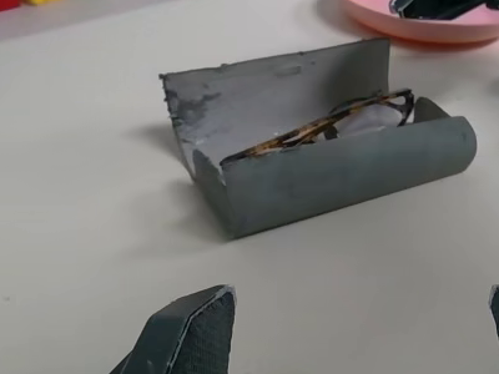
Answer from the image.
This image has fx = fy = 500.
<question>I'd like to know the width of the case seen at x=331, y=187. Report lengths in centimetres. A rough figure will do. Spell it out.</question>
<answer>Sixteen centimetres.</answer>
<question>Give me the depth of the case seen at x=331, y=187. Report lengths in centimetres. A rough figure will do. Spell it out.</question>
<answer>Twenty-six centimetres.</answer>
